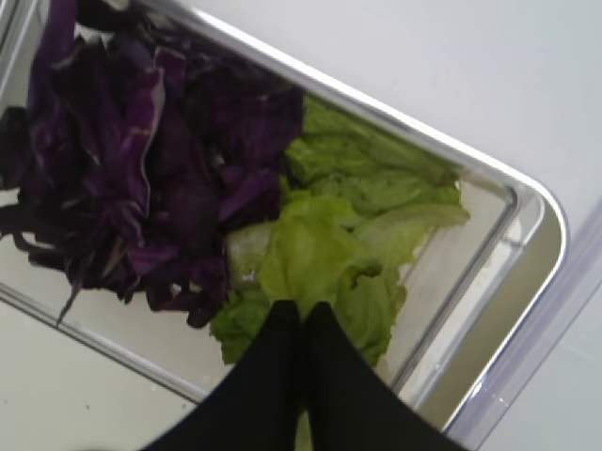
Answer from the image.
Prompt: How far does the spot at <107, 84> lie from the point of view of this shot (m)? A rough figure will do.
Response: Estimated at 0.19 meters.

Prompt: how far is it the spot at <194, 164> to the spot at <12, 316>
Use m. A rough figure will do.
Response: Somewhere around 0.14 meters.

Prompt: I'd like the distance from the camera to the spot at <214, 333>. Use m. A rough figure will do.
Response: Roughly 0.22 meters.

